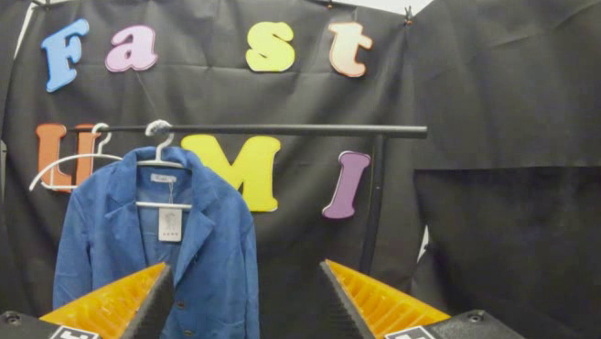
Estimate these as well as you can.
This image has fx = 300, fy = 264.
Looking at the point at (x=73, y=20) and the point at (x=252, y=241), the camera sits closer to the point at (x=252, y=241).
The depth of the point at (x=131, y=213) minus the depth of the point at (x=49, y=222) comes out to -322 mm.
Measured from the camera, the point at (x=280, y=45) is 1081 mm away.
